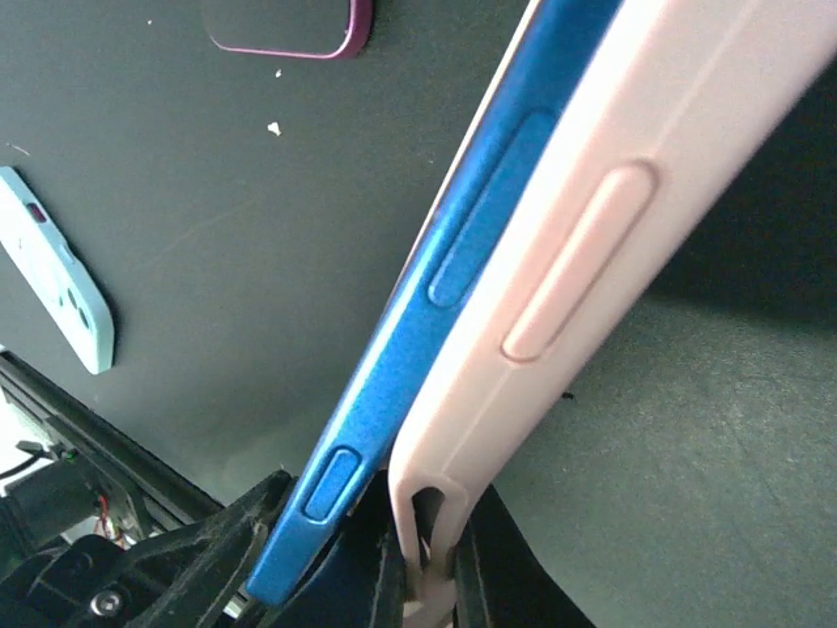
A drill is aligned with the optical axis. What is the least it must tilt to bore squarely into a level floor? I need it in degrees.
44
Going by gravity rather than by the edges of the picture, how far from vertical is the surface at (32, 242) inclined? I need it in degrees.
87
